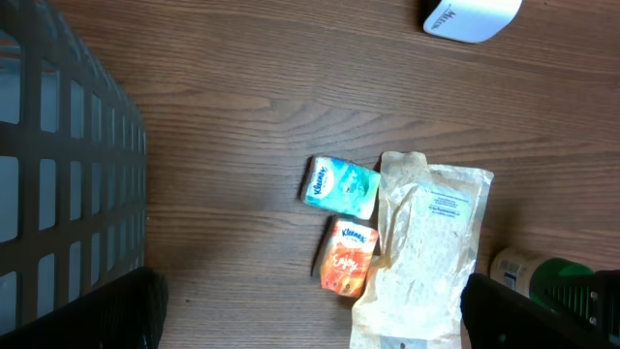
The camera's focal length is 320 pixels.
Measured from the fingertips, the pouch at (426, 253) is 279 mm away.
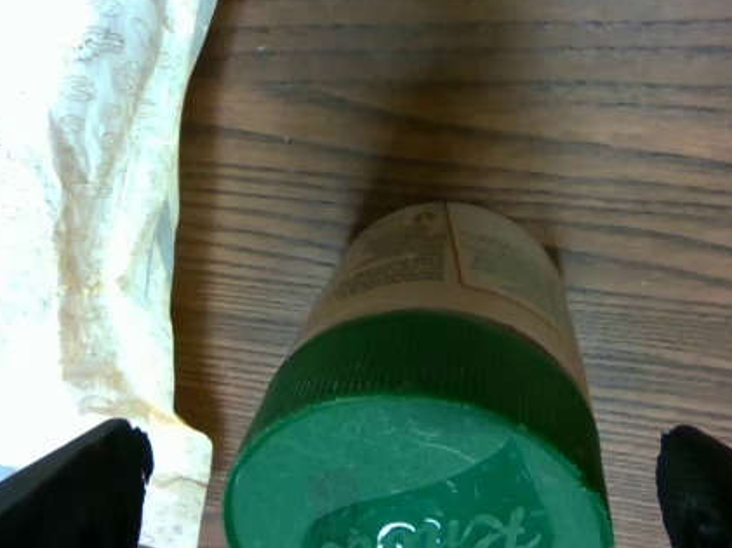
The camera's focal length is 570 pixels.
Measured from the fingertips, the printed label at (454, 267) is 37 mm away.
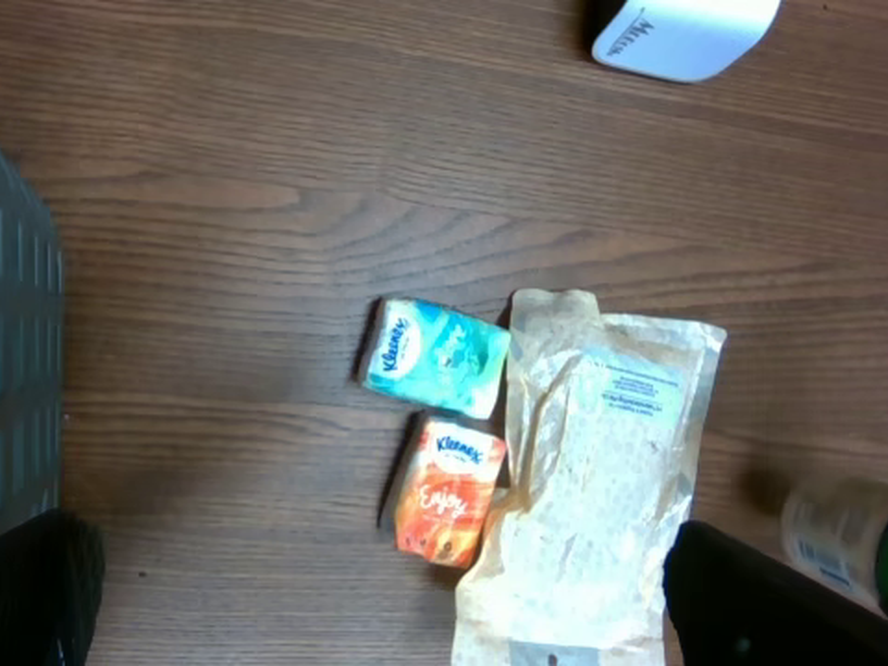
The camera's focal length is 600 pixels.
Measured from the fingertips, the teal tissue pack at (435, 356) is 236 mm away.
